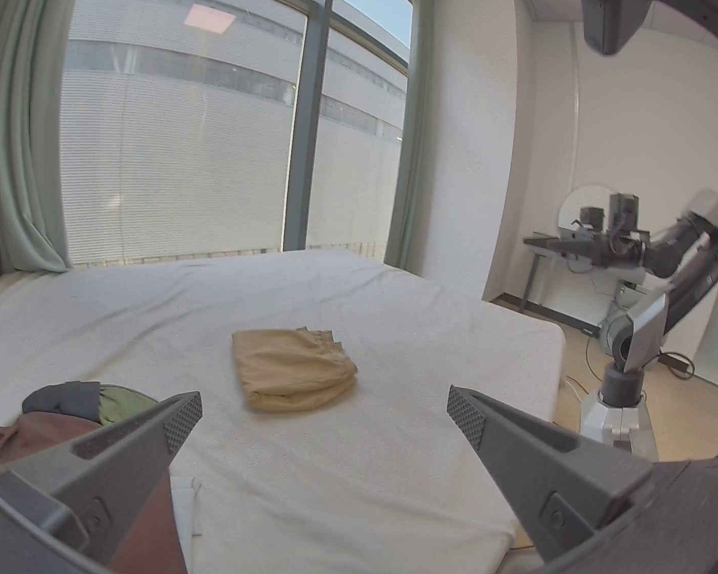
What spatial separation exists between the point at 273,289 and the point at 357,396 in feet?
1.947

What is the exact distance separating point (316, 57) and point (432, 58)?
1.212m

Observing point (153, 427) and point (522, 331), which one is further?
point (522, 331)

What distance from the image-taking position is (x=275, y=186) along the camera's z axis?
152.8 cm

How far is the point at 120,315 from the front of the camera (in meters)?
0.567

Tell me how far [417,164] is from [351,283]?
56.57 inches

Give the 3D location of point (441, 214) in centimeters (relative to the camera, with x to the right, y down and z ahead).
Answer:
(70.0, -59.4, 214.0)

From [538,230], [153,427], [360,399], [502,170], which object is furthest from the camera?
[538,230]

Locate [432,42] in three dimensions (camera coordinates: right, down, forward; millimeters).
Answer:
(739, -2130, 1753)

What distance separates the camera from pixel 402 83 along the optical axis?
195.9 cm

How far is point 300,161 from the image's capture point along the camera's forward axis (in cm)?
149.7

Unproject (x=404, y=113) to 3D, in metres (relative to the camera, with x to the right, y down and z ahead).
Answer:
(0.442, -1.516, 2.043)

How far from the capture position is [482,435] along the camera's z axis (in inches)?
2.80

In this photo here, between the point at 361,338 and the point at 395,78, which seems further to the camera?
the point at 395,78

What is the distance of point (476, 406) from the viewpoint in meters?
0.077

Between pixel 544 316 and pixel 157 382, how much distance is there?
2959 millimetres

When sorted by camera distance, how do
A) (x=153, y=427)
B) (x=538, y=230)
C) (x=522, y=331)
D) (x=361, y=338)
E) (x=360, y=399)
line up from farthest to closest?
(x=538, y=230), (x=522, y=331), (x=361, y=338), (x=360, y=399), (x=153, y=427)

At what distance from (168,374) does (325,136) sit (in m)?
1.656

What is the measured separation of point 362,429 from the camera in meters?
0.461

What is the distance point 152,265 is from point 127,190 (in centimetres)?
41.9

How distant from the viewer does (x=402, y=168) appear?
2.070 m

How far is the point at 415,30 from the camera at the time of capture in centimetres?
168.4
